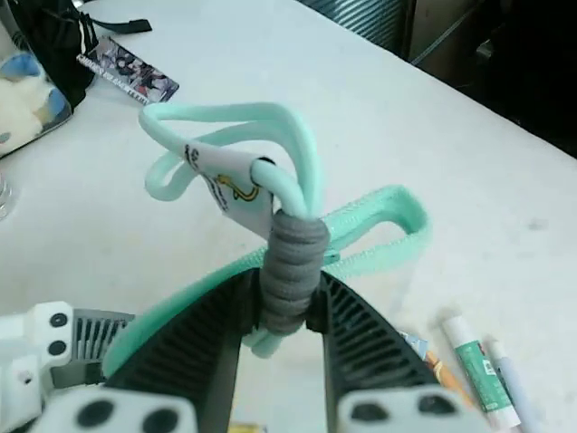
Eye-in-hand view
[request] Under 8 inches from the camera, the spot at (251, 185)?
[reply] Yes.
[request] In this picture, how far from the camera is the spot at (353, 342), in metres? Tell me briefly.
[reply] Seen from the camera, the spot at (353, 342) lies at a depth of 0.10 metres.
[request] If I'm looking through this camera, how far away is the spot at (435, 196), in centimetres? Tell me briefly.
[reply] Relative to the camera, the spot at (435, 196) sits at a depth of 41 centimetres.
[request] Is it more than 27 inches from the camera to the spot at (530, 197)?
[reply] No.
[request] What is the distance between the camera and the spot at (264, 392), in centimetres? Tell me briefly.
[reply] In this image, the depth of the spot at (264, 392) is roughly 31 centimetres.
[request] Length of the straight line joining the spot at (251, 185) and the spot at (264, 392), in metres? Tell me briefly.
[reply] distance from the spot at (251, 185) to the spot at (264, 392) is roughly 0.24 metres
